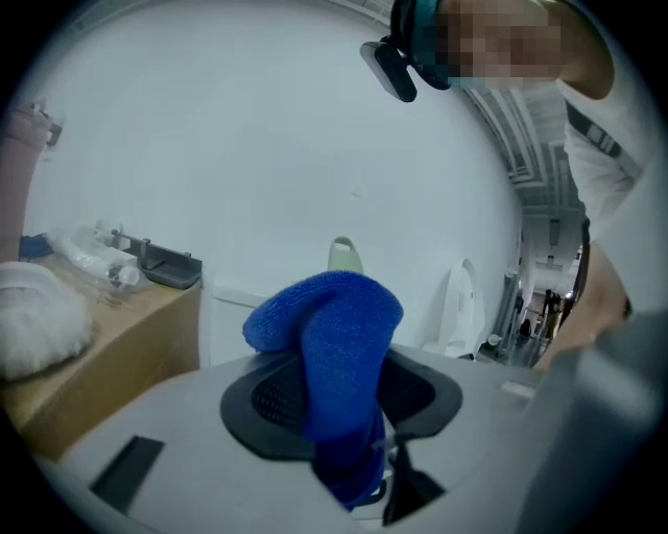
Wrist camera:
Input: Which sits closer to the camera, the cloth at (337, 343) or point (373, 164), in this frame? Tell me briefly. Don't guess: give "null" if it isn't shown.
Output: The cloth at (337, 343) is closest.
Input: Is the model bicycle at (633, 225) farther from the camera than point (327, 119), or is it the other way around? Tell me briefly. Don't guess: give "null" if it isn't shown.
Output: null
